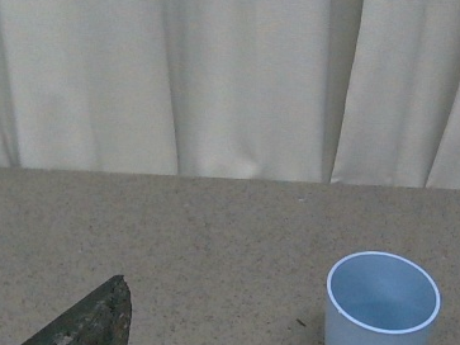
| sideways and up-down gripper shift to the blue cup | 6 cm to the right, then 21 cm down |
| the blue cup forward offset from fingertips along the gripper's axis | 23 cm |
